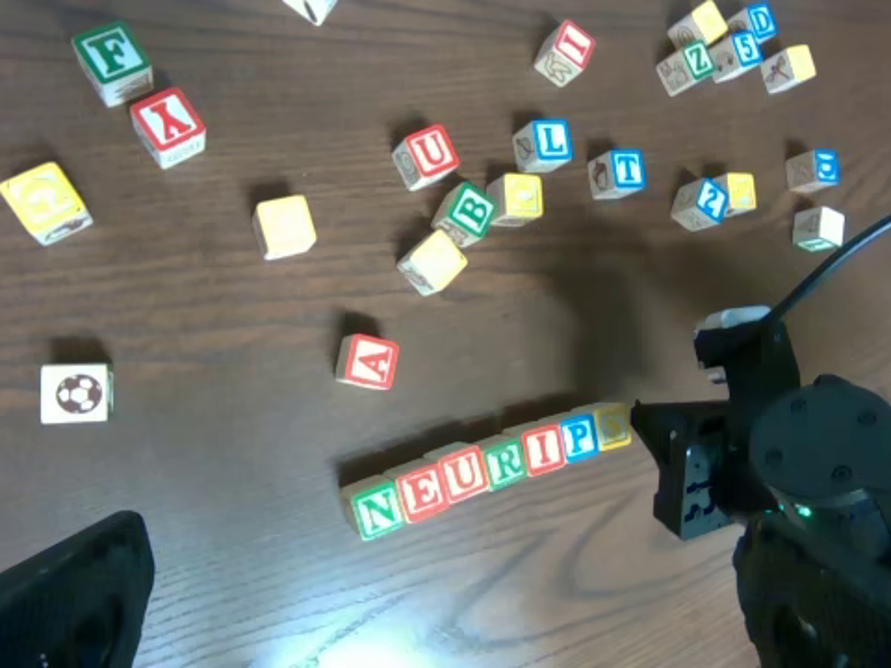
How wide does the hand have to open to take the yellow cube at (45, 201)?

3.0 centimeters

